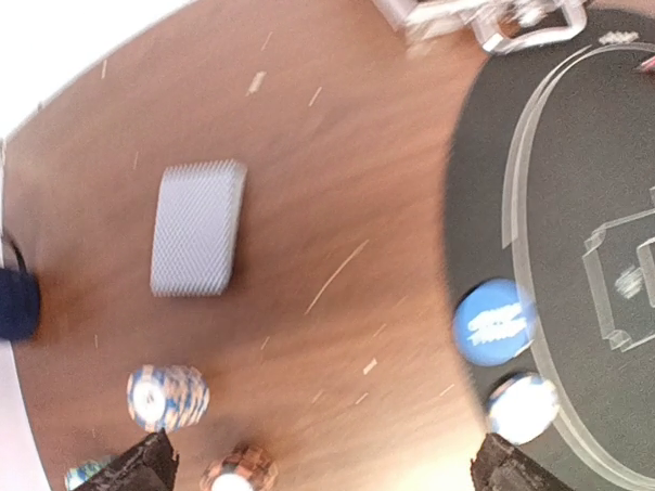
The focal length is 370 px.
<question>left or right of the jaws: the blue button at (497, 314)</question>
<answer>Right.</answer>
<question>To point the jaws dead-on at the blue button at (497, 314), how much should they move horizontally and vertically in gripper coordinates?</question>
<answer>0.107 m to the right / 0.023 m down.</answer>
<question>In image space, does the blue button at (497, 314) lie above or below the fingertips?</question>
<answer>Above.</answer>
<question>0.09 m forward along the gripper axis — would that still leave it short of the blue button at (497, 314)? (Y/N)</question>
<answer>Y.</answer>
